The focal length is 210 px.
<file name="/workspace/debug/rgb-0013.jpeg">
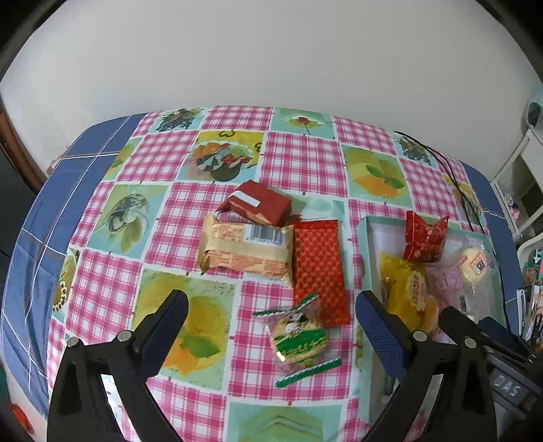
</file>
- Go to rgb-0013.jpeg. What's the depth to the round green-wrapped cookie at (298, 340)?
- 16.6 cm
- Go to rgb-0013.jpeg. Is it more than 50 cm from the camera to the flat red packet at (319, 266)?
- no
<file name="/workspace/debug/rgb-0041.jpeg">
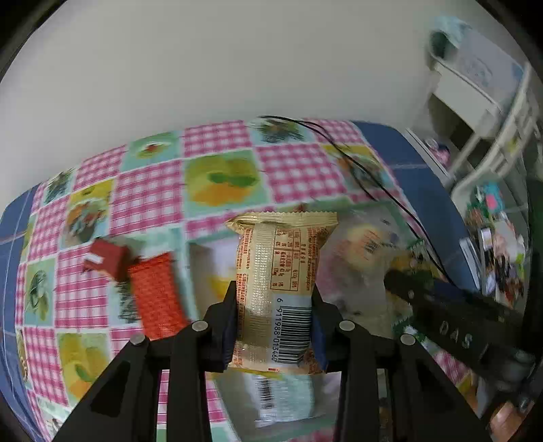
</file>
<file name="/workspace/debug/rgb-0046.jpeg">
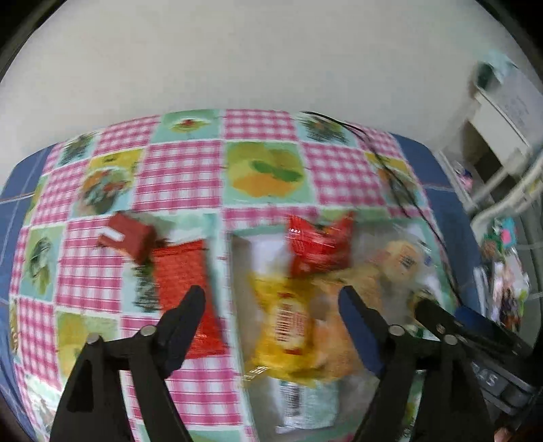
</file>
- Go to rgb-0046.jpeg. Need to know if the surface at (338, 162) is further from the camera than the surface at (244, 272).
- yes
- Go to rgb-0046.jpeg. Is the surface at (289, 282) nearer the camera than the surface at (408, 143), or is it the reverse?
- the surface at (289, 282)
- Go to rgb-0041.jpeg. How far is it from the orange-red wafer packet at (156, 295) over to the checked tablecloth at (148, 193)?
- 15.6 cm
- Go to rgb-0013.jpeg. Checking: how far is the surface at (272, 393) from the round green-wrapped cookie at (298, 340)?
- 6.5 cm
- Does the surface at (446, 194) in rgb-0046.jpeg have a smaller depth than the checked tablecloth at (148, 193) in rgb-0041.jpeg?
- no
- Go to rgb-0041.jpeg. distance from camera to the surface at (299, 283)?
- 9.6 cm
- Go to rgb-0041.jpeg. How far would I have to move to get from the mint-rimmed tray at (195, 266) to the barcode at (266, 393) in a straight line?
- 15.7 cm
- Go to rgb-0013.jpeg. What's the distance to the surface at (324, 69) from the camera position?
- 29.0 cm
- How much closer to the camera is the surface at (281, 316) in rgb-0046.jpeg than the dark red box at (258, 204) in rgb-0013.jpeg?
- 7.7 cm
